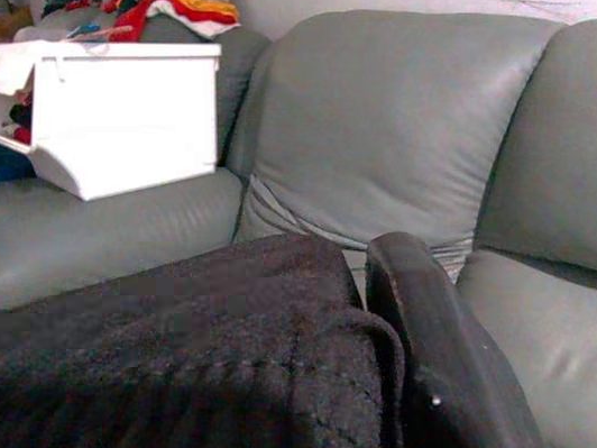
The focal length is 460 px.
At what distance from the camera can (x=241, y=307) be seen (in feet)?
0.22

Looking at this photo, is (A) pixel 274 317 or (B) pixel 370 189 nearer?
(A) pixel 274 317

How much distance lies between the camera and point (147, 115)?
91.9 cm

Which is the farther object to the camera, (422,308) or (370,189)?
(370,189)

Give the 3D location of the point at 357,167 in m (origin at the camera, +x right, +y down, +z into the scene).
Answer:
(0.102, -0.097, 0.784)

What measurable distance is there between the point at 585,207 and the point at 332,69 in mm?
470

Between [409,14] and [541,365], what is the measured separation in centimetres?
60.8

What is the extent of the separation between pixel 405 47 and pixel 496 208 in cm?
30.1

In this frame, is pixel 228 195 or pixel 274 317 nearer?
pixel 274 317

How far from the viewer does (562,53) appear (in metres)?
0.61

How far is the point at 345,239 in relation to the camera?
0.81m

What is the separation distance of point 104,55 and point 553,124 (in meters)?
0.76

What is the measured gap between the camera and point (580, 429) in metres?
0.58

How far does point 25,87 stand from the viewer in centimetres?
78.2

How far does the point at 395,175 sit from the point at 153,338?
2.344 ft

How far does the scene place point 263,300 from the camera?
2.62 inches

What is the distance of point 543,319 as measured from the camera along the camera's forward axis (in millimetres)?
637

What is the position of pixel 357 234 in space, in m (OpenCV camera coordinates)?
(0.104, 0.018, 0.799)

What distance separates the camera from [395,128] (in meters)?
0.74

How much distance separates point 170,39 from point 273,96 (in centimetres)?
38.9

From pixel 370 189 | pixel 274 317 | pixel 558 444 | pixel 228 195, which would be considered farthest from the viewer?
pixel 228 195

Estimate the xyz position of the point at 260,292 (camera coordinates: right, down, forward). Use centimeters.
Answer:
(-0.6, 1.0, 6.8)

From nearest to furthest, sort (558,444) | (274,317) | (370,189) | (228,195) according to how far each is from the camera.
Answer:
(274,317) < (558,444) < (370,189) < (228,195)
